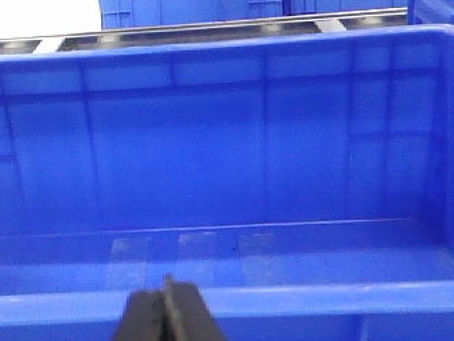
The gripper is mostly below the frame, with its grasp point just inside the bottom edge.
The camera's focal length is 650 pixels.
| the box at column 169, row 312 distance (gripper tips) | 18 mm. |
